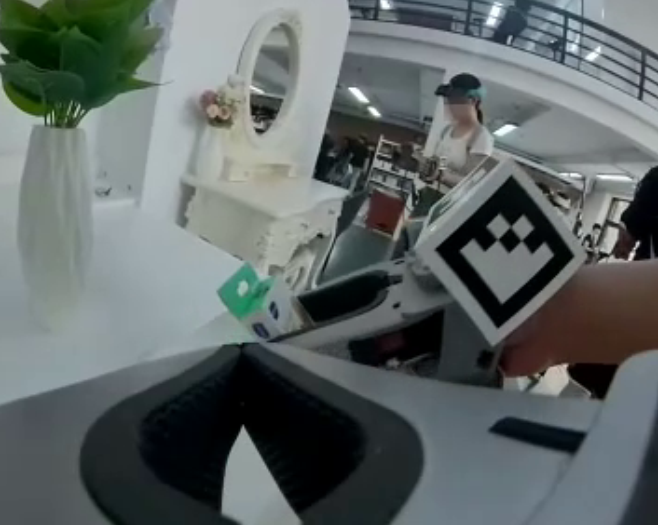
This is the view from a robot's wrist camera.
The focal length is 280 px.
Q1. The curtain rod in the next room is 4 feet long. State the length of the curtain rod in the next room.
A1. 4 feet

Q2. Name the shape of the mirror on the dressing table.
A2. Oval

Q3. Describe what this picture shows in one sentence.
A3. A gripper's camera looks across a bright indoor space, where another gripper with a black-and-white marker holds a small green and white box near a vase of green leaves, with a white dressing table and a person in a cap behind.

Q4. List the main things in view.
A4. Vase with leaves, dressing table, mirror, flowers, marker cube, grippers, small box, person, railing

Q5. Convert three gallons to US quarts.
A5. 12 quarts

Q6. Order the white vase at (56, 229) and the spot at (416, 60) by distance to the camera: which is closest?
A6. the white vase at (56, 229)

